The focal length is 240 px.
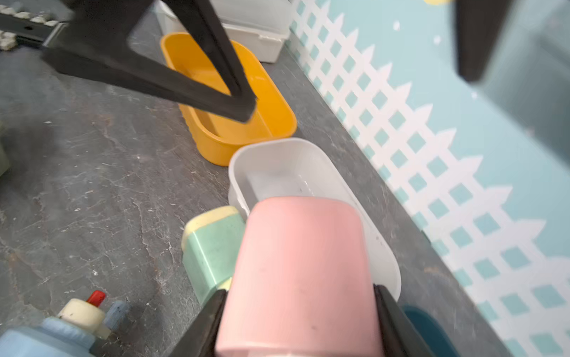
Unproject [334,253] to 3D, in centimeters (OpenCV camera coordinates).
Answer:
(1.9, 2.6, 9.0)

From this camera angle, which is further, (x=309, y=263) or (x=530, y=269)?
(x=530, y=269)

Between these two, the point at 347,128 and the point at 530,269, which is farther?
the point at 347,128

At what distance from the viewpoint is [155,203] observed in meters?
0.305

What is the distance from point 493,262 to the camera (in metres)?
0.410

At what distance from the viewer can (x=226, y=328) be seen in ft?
0.239

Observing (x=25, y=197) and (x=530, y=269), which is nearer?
(x=25, y=197)

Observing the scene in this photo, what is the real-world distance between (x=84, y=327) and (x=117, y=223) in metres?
0.131

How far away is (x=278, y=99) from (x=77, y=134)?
0.290 meters

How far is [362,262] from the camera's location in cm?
9.1

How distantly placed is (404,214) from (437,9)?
14.11 inches

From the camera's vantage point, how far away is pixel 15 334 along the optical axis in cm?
14.7

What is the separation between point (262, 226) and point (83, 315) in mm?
162

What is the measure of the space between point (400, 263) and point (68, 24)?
45.2 cm

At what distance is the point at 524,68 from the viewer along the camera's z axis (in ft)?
1.093

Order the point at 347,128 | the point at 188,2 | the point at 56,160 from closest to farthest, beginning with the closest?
the point at 188,2 → the point at 56,160 → the point at 347,128

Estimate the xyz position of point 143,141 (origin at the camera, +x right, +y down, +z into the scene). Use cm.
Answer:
(-20.0, -5.0, 34.9)

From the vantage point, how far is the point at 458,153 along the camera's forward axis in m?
0.424

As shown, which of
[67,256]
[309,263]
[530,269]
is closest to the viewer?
[309,263]

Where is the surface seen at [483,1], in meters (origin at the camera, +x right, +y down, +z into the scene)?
(0.050, -0.042, 0.056)

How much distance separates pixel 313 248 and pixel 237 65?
0.333 ft

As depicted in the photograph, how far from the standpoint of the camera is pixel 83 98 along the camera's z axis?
1.153 feet

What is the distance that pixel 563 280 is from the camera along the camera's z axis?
341 millimetres
